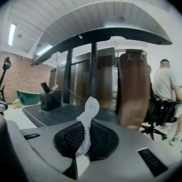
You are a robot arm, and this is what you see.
The range from the camera to the shelf @ (x=56, y=113) is 0.197 m.
The estimated distance from the shelf @ (x=56, y=113) to the spot at pixel (x=44, y=60) is 0.527 m.
Out of the spot at pixel (x=107, y=90) and the spot at pixel (x=115, y=130), the one further from the camera is the spot at pixel (x=107, y=90).
A straight line from the spot at pixel (x=137, y=91) to the spot at pixel (x=115, y=130) would be 0.459 m long.
Seen from the camera, the spot at pixel (x=127, y=52) lies at a depth of 0.364 m.
